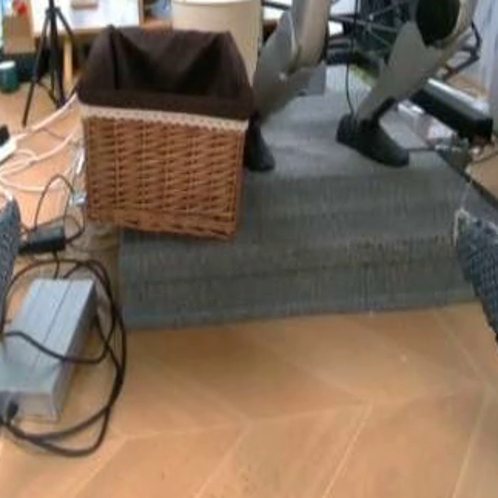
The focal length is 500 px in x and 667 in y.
### What's the overall length of the wicker basket at (164, 170)? Measure in cm. A rough figure will do. Write numbers in words.
twenty-nine centimetres

